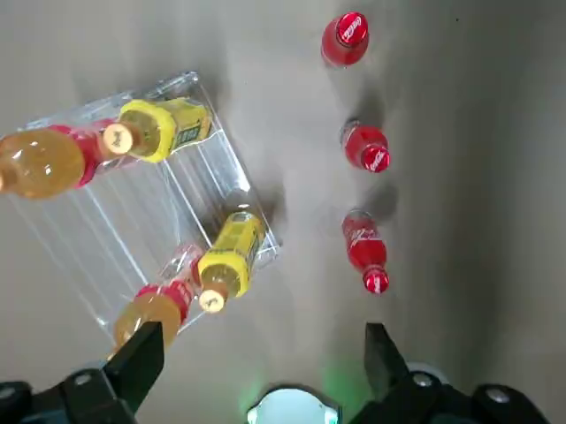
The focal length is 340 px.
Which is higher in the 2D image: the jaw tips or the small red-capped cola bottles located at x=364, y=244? the small red-capped cola bottles located at x=364, y=244
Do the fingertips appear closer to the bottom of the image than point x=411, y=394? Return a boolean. false
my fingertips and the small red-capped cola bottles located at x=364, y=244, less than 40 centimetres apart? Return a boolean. true
